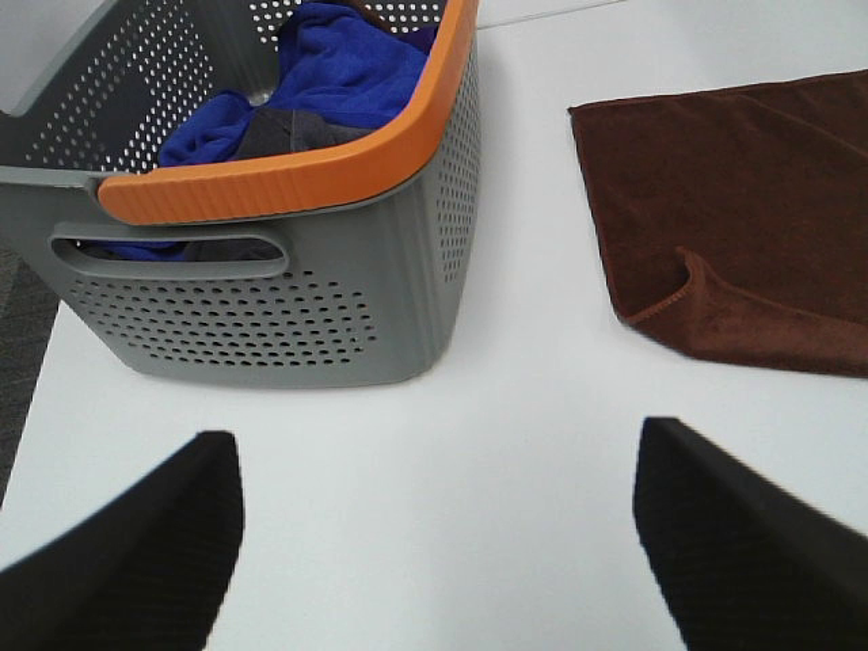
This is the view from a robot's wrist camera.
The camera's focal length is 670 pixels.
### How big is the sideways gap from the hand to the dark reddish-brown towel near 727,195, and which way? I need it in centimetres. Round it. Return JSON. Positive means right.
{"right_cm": 22}

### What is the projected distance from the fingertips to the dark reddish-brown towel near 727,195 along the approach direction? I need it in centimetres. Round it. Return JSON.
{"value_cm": 38}

